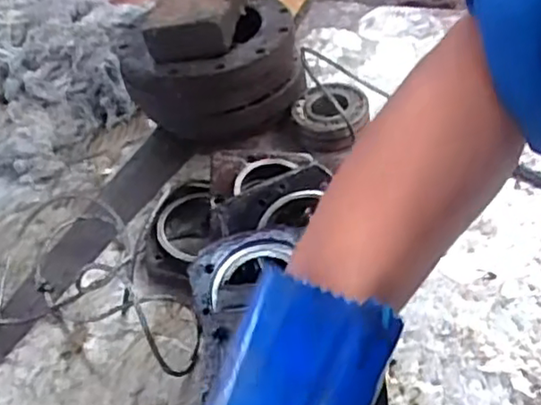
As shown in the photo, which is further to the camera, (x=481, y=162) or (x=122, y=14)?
(x=122, y=14)

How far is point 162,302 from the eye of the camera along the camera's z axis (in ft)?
2.48

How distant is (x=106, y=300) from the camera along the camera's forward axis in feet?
2.57

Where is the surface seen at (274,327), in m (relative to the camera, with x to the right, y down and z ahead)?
(0.002, 0.053, 0.274)

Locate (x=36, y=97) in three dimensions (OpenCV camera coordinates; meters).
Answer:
(-0.373, -0.168, 1.074)

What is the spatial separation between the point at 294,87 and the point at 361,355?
715mm

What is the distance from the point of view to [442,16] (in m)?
1.10

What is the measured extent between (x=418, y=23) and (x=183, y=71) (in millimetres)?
460

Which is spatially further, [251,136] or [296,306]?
[251,136]

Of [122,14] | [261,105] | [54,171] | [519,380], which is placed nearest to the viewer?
[519,380]

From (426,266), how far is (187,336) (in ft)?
1.50

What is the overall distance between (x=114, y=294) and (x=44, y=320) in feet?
0.26

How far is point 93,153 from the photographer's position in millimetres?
1057

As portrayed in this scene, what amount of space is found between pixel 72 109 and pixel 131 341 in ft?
1.60

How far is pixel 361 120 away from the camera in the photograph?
935 millimetres

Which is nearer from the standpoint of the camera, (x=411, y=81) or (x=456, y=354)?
(x=411, y=81)

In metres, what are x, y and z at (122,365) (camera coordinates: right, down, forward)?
(-0.161, 0.178, 0.722)

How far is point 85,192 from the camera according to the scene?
100.2 cm

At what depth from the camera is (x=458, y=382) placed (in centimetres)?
65.2

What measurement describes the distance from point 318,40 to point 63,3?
0.44 metres

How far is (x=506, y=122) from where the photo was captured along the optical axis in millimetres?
339

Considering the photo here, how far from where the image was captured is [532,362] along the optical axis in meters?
0.64

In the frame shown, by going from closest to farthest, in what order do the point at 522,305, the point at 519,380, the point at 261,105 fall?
the point at 519,380
the point at 522,305
the point at 261,105
